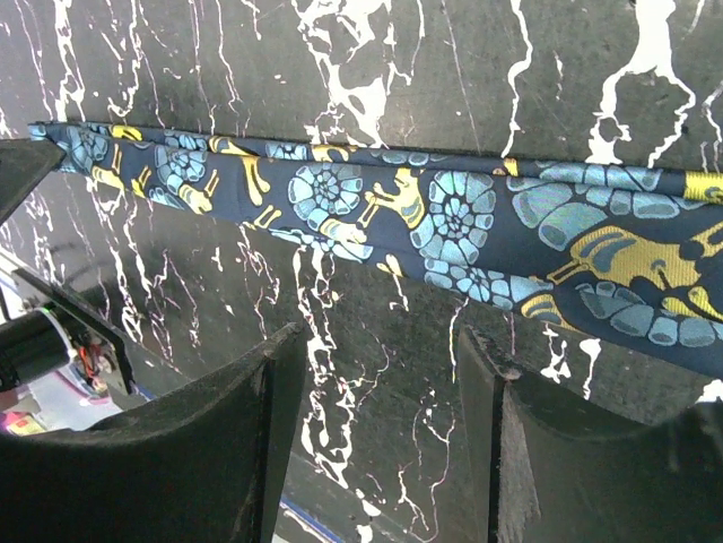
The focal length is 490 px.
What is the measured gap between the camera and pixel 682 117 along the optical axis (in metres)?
0.125

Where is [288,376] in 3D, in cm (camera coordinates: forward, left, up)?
(12.1, 1.7, -2.6)

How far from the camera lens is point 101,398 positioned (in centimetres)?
57.3

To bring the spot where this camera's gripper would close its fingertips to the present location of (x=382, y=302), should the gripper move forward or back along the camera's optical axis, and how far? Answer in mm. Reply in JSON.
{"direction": "forward", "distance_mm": 77}

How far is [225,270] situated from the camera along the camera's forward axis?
0.983ft

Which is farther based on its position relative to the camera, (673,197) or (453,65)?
(453,65)

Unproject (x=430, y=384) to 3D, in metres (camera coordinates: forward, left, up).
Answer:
(0.228, -0.033, -0.053)

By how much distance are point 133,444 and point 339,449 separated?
0.263 meters

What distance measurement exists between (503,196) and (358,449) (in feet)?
0.615

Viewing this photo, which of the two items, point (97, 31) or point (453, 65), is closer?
point (453, 65)

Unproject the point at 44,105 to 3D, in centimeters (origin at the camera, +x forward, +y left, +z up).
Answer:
(35.8, 21.8, 11.4)

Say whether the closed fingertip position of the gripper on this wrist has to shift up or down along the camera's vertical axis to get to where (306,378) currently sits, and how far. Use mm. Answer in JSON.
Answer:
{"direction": "down", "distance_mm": 44}

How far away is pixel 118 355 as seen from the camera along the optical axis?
0.467 meters

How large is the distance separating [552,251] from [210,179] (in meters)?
0.178

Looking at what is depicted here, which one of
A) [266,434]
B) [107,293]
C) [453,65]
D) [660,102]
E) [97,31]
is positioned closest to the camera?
[266,434]

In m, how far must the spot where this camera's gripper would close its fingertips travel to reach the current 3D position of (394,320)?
0.078

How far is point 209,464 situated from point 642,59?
14.0 centimetres

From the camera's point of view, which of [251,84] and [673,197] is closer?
[673,197]

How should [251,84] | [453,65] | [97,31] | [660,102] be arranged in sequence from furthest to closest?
[97,31]
[251,84]
[453,65]
[660,102]

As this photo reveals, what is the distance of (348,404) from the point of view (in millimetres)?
276

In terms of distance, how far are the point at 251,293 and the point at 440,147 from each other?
0.159 m

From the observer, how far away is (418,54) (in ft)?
0.548

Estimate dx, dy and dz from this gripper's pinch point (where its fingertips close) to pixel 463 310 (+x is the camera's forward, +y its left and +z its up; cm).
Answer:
(4.9, -3.6, 0.3)

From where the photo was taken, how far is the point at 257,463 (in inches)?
3.75

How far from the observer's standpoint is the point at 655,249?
0.138 m

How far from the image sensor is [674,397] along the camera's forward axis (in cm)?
15.6

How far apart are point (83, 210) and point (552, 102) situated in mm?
365
